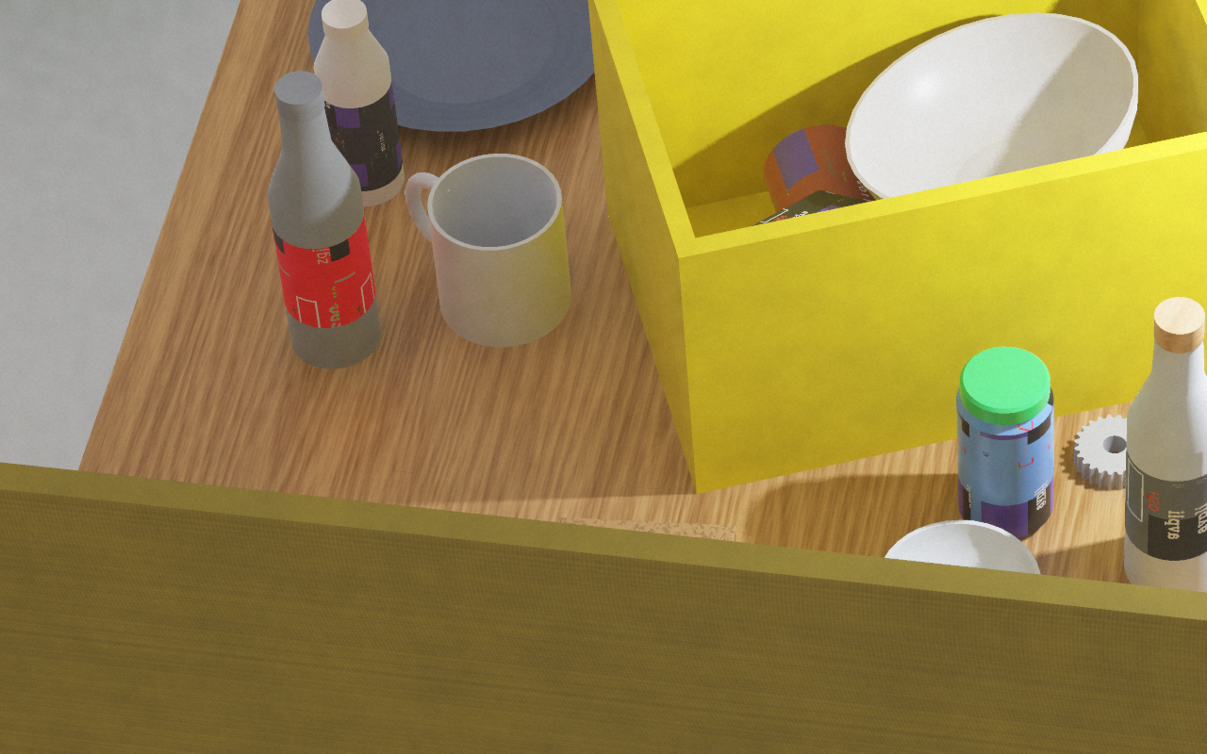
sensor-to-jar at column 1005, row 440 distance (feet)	10.3
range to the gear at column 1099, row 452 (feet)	10.6
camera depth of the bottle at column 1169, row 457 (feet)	10.1
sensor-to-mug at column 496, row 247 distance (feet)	10.8
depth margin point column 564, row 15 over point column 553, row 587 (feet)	2.1
